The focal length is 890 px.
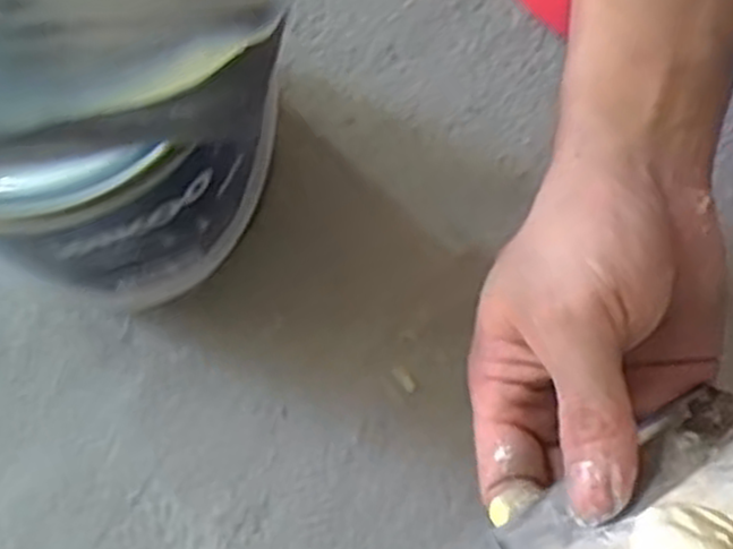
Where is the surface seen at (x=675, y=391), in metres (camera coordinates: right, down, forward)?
(0.106, 0.040, 0.315)

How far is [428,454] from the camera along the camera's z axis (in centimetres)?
41.9

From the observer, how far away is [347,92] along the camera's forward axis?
0.45 meters

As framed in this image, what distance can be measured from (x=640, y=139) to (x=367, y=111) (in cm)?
17.7

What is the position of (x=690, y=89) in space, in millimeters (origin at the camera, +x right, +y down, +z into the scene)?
(112, -64, 314)

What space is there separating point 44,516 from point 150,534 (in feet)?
0.16

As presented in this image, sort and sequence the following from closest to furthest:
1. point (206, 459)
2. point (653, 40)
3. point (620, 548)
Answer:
1. point (620, 548)
2. point (653, 40)
3. point (206, 459)

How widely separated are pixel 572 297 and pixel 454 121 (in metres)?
0.20

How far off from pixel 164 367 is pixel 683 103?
255mm

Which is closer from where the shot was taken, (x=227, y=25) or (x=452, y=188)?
(x=227, y=25)

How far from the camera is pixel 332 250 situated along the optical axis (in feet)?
1.42

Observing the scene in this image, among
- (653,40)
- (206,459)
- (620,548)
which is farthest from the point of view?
(206,459)

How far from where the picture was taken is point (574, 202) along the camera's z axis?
0.29 m

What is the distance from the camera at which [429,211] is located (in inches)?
17.41

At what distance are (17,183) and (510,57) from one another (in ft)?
0.91

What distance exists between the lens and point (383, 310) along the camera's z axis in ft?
1.41

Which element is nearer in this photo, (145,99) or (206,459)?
(145,99)

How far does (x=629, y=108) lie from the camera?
0.31m

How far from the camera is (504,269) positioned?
0.30 meters

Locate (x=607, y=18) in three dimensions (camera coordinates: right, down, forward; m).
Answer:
(0.087, -0.092, 0.323)

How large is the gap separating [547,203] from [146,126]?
134 millimetres

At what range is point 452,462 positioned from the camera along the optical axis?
1.373ft

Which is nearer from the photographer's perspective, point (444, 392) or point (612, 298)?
point (612, 298)
